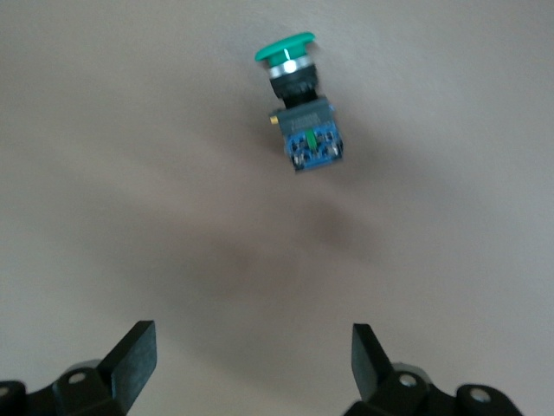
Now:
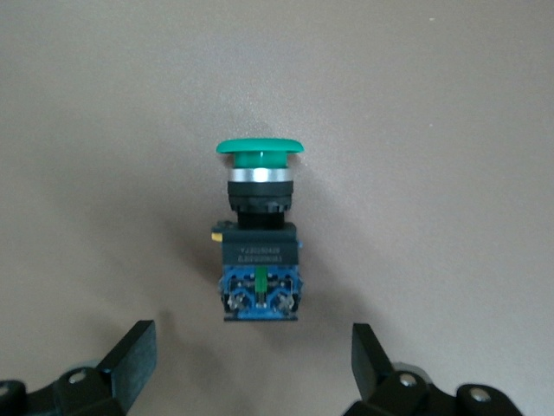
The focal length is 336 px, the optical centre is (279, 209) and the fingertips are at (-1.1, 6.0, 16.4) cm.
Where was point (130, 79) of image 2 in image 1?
[177, 24]
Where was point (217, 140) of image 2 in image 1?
[254, 52]
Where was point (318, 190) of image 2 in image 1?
[338, 63]
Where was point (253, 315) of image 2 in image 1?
[312, 163]
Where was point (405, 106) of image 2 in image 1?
out of view
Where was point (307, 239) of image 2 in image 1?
[339, 103]
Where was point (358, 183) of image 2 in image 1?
[367, 46]
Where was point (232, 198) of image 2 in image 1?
[276, 90]
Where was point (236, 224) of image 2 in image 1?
[285, 108]
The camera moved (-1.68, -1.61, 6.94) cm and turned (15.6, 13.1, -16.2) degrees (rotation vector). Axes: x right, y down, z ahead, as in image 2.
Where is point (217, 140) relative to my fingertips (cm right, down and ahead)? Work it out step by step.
Match in image 1: (254, 52)
Lens distortion: small
Corrected for the turn = (254, 52) rotated by (-15.6, -13.1, 16.2) degrees = (211, 138)
Shift in x = 211 - 217 = -6 px, too small to triangulate
Depth by eye ~ 16.3 cm
Right of the camera = (x - centre x) * depth / focal length = (217 - 279) * 16.3 / 336 = -3.0 cm
Down from the camera = (y - centre y) * depth / focal length = (140 - 209) * 16.3 / 336 = -3.3 cm
Offset = (right, down, depth) - fingertips = (-3.0, -3.3, 16.3) - (-1.1, 6.0, 16.4) = (-1.9, -9.3, -0.1) cm
Is that point where the fingertips would close? no
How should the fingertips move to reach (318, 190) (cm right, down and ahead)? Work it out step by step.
Match in image 1: (338, 63)
Lens distortion: small
Corrected for the turn = (338, 63) rotated by (-15.6, -13.1, 16.2) degrees = (282, 173)
Shift in x = 282 - 318 = -36 px
Pixels from centre = 282 - 279 = 3 px
Depth = (focal length * move right - pixels from centre * move ahead) / shift = (336 * (-1.68) - 3 * 6.94) / (-36) = (-564.48 - 20.82) / (-36) = -585.3 / (-36) = 16.3 cm
Right of the camera = (x - centre x) * depth / focal length = (318 - 279) * 16.3 / 336 = 1.9 cm
Down from the camera = (y - centre y) * depth / focal length = (190 - 209) * 16.3 / 336 = -0.9 cm
Offset = (right, down, depth) - fingertips = (1.9, -0.9, 16.3) - (-1.1, 6.0, 16.4) = (3.0, -6.9, -0.1) cm
Is that point where the fingertips would close? no
